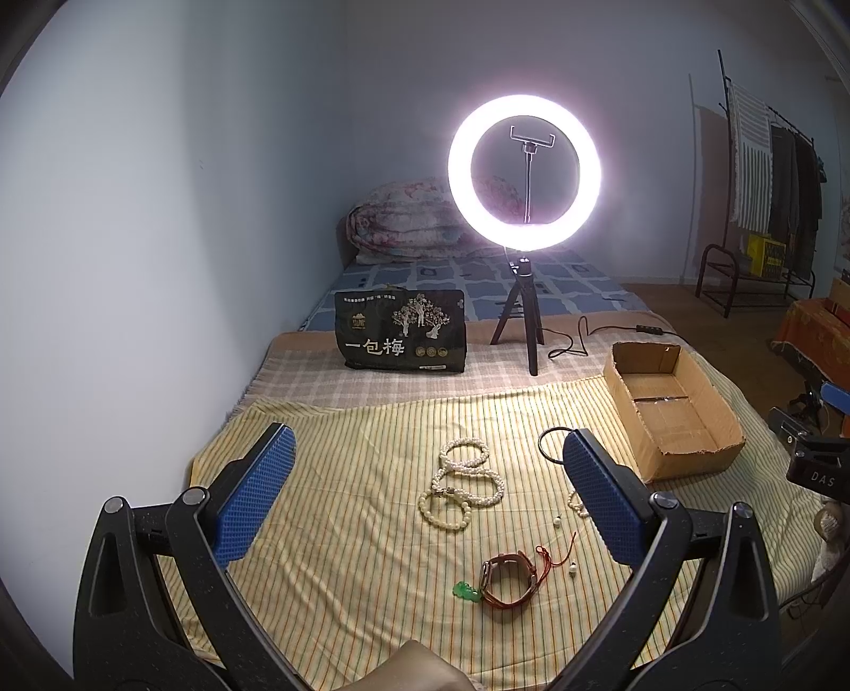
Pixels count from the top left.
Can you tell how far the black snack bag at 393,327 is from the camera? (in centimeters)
about 57.7 centimeters

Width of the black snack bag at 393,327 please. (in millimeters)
about 146 millimeters

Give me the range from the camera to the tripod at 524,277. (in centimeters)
about 55.1 centimeters

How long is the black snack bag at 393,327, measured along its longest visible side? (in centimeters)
about 23.8 centimeters

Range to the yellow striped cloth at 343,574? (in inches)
about 10.5 inches

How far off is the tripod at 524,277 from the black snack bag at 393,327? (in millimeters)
about 246 millimeters

